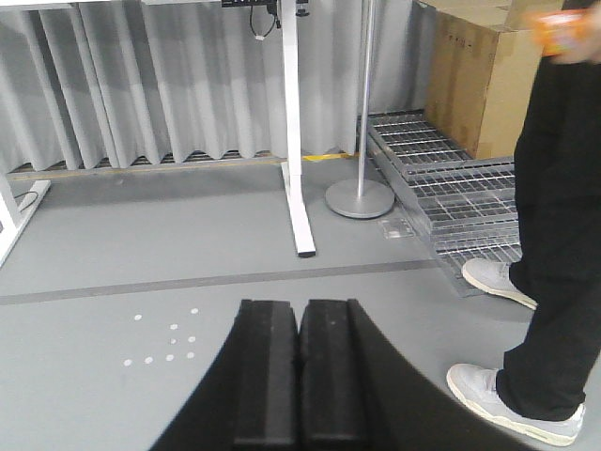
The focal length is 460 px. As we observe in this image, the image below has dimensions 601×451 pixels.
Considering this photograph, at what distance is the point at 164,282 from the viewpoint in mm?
1496

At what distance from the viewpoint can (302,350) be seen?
0.322ft

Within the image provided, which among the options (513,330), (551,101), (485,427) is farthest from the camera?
(513,330)

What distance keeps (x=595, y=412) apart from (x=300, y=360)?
1.277 meters

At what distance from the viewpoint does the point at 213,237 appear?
1.697 meters

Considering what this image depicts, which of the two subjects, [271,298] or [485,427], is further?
[271,298]

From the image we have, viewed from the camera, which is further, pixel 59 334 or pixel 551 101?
pixel 59 334

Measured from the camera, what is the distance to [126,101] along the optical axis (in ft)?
6.557

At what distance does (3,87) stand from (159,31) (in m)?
0.671

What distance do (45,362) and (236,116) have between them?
123.1cm

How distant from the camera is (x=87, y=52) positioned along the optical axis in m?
1.823

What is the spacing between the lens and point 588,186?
2.311 feet

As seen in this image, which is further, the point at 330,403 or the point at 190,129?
the point at 190,129

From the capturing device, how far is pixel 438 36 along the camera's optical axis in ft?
6.019

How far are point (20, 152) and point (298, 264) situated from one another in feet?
4.704

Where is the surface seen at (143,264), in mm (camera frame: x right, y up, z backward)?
(-531, -184, -1576)

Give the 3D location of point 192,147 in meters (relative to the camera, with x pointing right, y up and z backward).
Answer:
(-0.502, 0.290, -2.161)

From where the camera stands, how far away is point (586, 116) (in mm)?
682

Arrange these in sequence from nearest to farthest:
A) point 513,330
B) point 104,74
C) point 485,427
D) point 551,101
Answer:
point 485,427
point 551,101
point 513,330
point 104,74

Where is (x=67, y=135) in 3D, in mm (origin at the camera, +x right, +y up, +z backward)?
(-999, 320, -2006)

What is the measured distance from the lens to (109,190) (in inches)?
78.85

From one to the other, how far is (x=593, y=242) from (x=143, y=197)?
1638mm

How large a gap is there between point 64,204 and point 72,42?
64.3 centimetres
